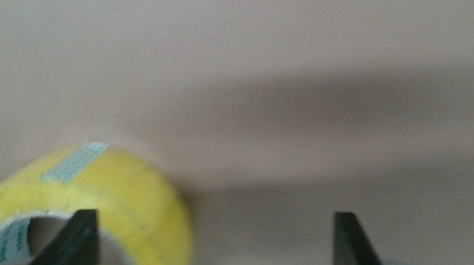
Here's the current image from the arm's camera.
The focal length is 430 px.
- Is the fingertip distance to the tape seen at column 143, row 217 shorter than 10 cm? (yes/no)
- yes
